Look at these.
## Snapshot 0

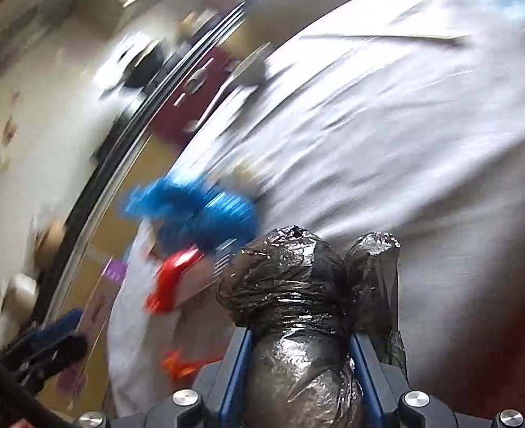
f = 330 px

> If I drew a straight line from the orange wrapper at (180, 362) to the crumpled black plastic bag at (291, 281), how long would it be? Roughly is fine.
184 millimetres
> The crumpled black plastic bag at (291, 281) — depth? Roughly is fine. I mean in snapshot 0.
125 millimetres
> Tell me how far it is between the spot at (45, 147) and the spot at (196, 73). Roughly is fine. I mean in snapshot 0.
775 millimetres
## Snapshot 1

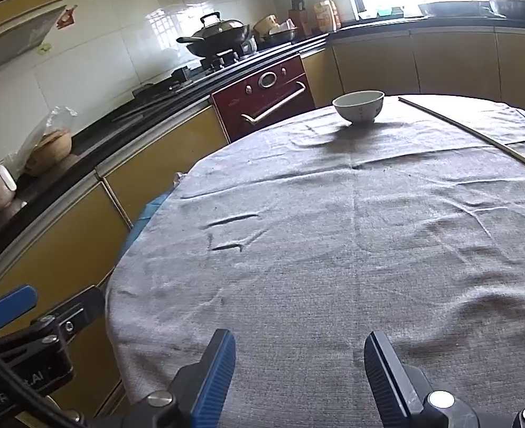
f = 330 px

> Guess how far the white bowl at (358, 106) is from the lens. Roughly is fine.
630 millimetres
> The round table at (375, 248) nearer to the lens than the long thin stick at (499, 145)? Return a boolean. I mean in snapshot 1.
true
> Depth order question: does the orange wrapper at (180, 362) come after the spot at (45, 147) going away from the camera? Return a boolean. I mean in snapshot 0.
false
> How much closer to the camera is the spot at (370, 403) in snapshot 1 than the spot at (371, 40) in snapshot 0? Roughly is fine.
184 millimetres
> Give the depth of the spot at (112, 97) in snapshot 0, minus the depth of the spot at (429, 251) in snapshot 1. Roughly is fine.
1207 millimetres
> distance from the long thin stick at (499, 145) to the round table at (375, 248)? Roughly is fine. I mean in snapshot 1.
323 millimetres
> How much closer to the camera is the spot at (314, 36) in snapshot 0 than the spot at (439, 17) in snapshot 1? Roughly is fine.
585 millimetres
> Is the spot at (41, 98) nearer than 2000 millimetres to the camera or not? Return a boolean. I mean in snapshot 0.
true
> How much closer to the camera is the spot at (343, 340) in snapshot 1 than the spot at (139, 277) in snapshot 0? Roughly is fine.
300 millimetres
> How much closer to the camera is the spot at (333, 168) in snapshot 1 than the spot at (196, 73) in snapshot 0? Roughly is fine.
623 millimetres
